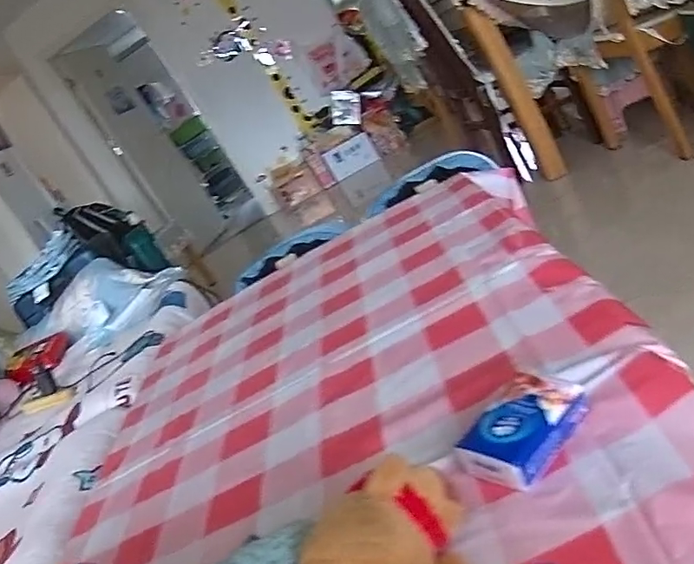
the spot at pixel (102, 308) distance from viewpoint (cm): 184
measured distance the spot at pixel (556, 68) to the spot at pixel (203, 426) (cm): 181
distant one of the spot at pixel (600, 206), the spot at pixel (556, 68): spot at pixel (556, 68)
farther from viewpoint the spot at pixel (203, 426) vs the spot at pixel (655, 228): spot at pixel (655, 228)
